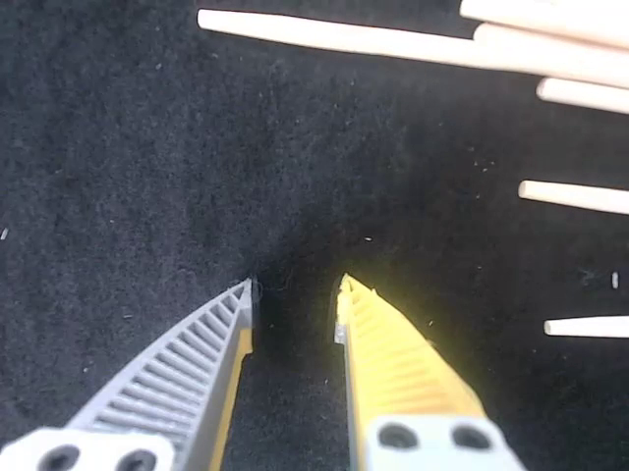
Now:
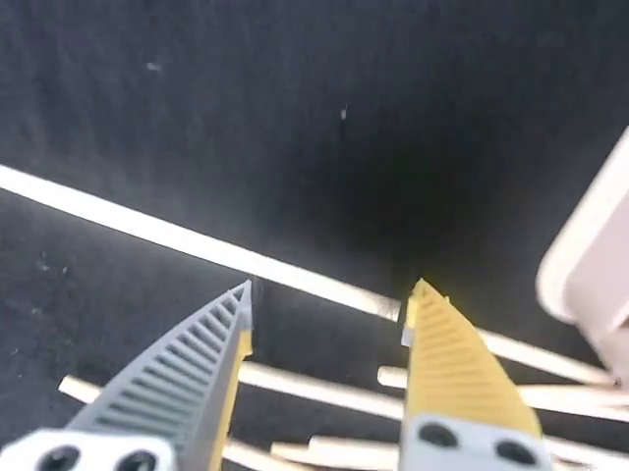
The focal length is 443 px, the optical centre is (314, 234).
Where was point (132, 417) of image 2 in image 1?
on the gripper
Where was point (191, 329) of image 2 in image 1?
on the gripper
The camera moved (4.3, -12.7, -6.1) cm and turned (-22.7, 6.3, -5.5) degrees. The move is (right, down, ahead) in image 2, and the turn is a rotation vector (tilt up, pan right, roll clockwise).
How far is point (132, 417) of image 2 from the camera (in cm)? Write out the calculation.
In image 1: it moves with the camera, so can't triangulate
Depth ≈ 7.6 cm
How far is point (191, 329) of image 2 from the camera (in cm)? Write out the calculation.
In image 1: it moves with the camera, so can't triangulate
Depth ≈ 9.8 cm
